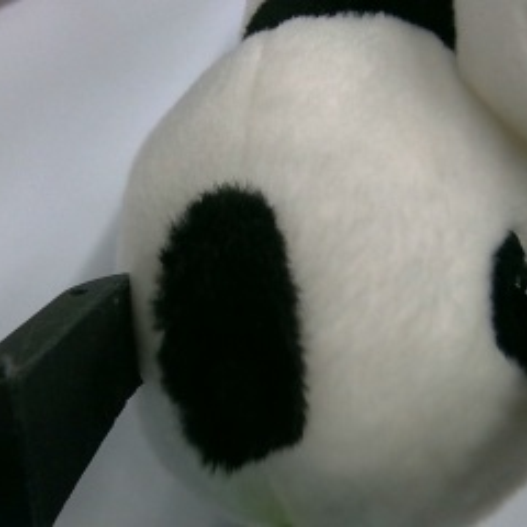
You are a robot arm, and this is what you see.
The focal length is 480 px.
Question: Would a gripper entering from the left border of the photo reach the glossy black eye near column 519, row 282 sooner than one entering from the right border?
Answer: No

Question: Which vertical rule-of-thirds line is the glossy black eye farther from: right or left?
Answer: Left

Question: After swapping the positions of the plush panda and the black ear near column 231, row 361 in an editor, which side of the plush panda is the black ear on, left or right?
Answer: Right

Question: Suppose the picture is spun 180°: on which side of the plush panda does the black ear land, left or right?
Answer: Right

